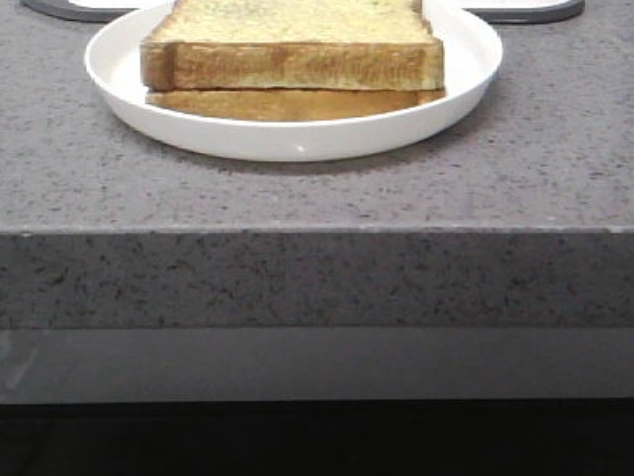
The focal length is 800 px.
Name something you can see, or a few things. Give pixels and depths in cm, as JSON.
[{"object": "white round plate", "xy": [113, 44], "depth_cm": 37.7}]
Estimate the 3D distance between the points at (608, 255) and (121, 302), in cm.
16.2
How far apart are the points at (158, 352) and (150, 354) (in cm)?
0.3
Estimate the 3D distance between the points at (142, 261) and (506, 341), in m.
0.139
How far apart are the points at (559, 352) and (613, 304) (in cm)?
4.4
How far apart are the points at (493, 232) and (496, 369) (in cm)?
7.6
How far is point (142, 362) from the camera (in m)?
0.303
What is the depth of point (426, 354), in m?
0.304
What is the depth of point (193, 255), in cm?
26.2
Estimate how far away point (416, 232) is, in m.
0.260
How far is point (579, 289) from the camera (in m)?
0.267
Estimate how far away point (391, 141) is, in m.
0.293
